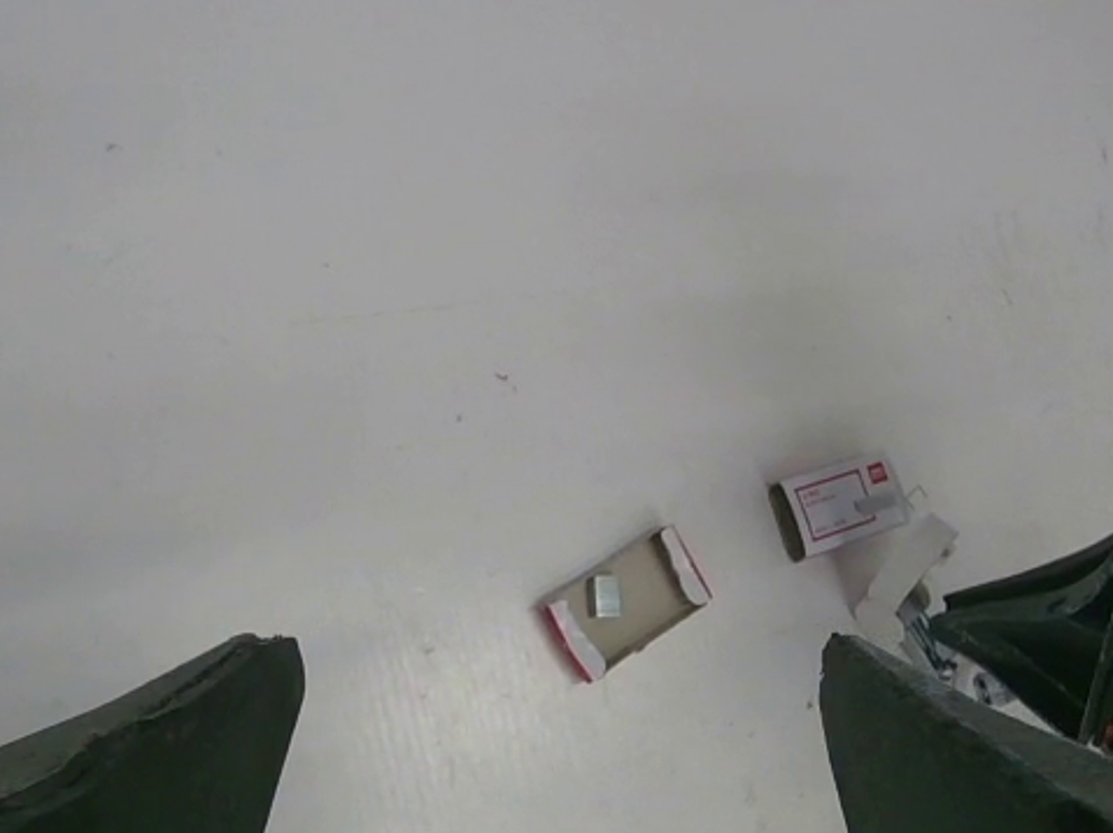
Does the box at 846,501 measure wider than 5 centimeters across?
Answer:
No.
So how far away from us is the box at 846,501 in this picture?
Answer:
Around 44.1 centimeters.
